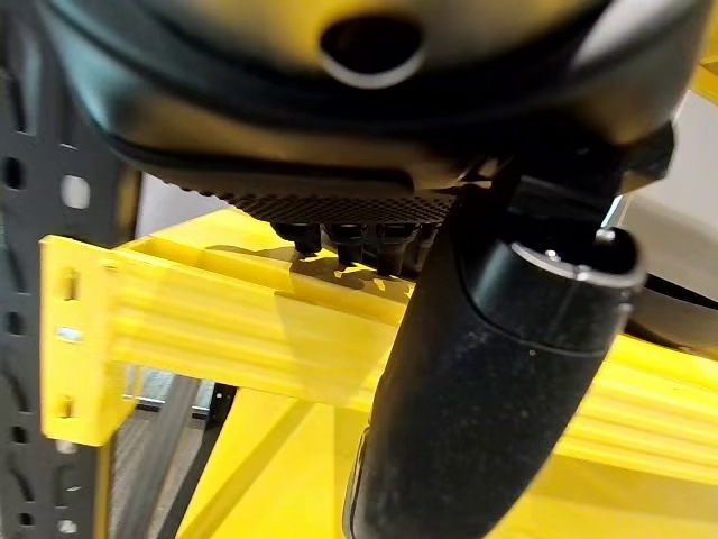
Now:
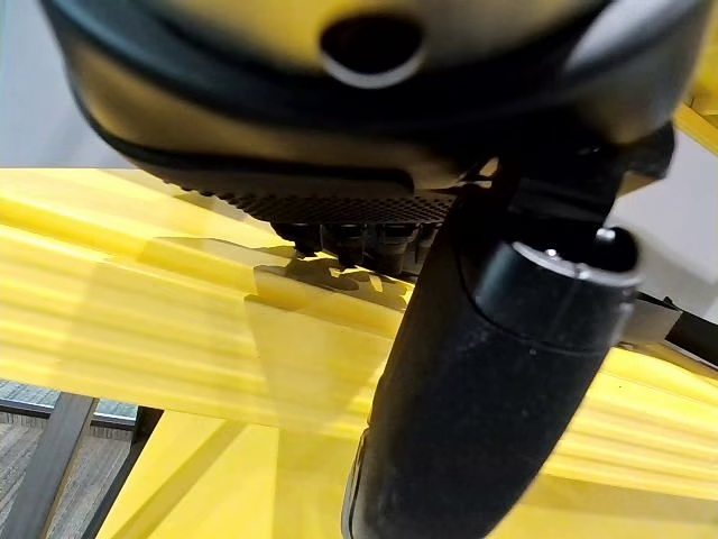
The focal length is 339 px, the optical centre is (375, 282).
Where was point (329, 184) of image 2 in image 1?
on the gripper
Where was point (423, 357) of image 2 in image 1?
on the gripper
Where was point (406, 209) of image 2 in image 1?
on the gripper
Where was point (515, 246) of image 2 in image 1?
on the gripper
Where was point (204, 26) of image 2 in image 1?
on the gripper
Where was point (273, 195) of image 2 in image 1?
on the gripper
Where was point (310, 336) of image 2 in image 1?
hidden
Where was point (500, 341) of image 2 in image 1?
on the gripper
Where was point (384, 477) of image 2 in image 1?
on the gripper
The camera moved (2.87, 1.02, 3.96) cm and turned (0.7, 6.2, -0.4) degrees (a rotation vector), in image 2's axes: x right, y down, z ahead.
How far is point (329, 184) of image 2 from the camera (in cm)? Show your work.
Match in image 1: it moves with the camera, so can't triangulate
Depth by eye ≈ 6.4 cm
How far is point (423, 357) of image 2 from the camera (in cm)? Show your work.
Match in image 1: it moves with the camera, so can't triangulate
Depth by eye ≈ 6.8 cm
